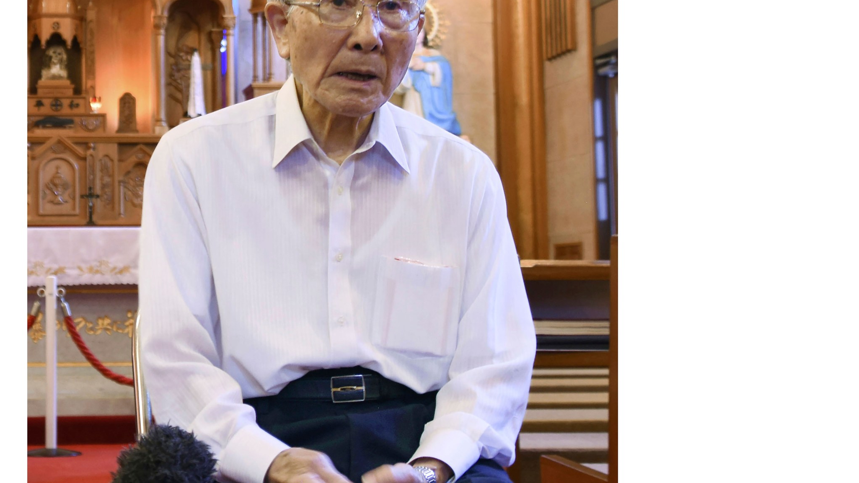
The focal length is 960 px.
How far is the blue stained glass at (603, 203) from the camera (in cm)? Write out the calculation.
Edge pixels: (601, 181), (603, 220)
Real size ≈ 31.5 cm
Apparent size = √((603 − 601)² + (220 − 181)²) = 39 px
Distance = focal length × real size ÷ apparent size = 960 × 31.5 ÷ 39 = 775.4 cm
